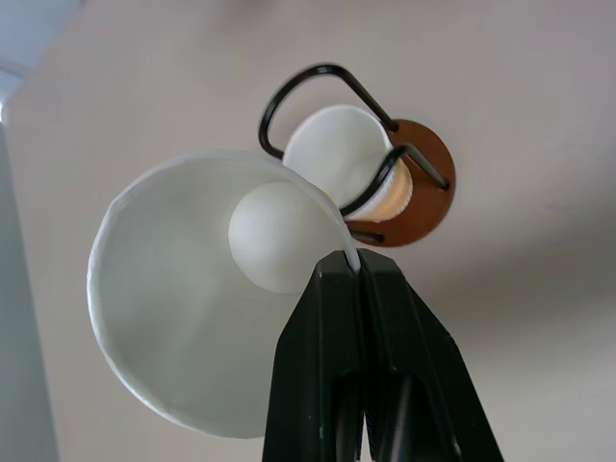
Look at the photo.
1. Camera-to-point [391, 161] range in centimetres? Round it.
Point [391, 161] sits about 19 cm away.
2. Camera-to-point [330, 320] range in centimetres? Round it.
Point [330, 320] sits about 7 cm away.
3. Camera-to-point [391, 299] range in centimetres? Round it.
Point [391, 299] sits about 7 cm away.
